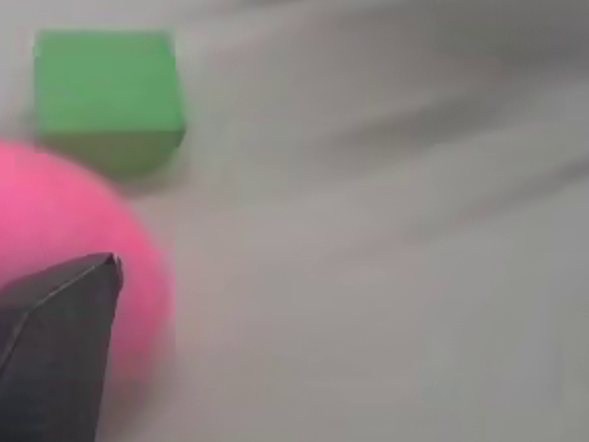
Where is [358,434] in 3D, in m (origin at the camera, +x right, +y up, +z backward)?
(0.018, -0.060, -0.223)

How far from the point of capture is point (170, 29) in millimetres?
319

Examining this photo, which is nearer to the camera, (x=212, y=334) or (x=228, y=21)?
(x=212, y=334)

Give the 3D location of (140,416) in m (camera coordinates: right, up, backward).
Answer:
(-0.043, -0.055, -0.223)

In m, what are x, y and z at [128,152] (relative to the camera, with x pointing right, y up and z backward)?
(-0.055, 0.023, -0.264)

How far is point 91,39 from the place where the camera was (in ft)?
0.92

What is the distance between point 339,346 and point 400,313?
22 mm

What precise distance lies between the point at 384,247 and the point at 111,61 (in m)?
0.11

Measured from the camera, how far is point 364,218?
0.877ft

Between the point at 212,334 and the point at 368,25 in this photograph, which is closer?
the point at 212,334

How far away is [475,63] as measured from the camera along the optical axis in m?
0.31

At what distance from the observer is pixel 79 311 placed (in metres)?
0.09

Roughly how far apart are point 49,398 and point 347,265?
18.5 centimetres

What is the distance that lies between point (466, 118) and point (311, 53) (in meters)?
0.07

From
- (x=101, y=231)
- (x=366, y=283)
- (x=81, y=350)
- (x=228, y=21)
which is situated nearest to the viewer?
(x=81, y=350)

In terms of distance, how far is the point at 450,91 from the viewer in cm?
30.3

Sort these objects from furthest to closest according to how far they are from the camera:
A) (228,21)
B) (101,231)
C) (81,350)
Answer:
1. (228,21)
2. (101,231)
3. (81,350)

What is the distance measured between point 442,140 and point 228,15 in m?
0.10

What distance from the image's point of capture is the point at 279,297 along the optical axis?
248 mm

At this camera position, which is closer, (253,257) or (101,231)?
(101,231)

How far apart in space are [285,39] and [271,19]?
0.01m

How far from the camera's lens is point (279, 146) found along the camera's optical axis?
0.28 m

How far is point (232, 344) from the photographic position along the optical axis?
0.24 meters
